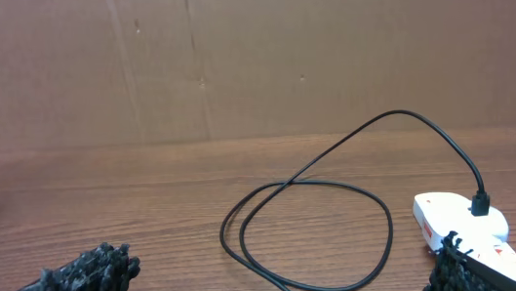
To bring the tool in line with the connector, nudge it right.
The axial distance from the jaws to the connector is 0.173 metres.
